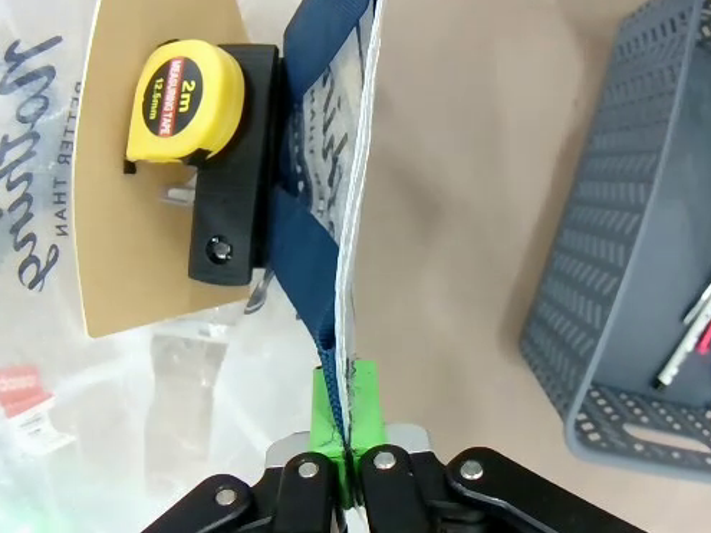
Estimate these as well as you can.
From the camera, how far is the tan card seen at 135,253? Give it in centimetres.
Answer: About 23.9 cm
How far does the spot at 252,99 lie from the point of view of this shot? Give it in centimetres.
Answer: About 22.0 cm
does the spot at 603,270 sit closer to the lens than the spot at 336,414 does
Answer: No
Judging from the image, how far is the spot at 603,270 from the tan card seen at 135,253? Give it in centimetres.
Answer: About 24.2 cm
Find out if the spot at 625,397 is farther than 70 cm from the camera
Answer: No
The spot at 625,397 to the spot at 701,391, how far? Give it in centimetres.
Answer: About 9.4 cm
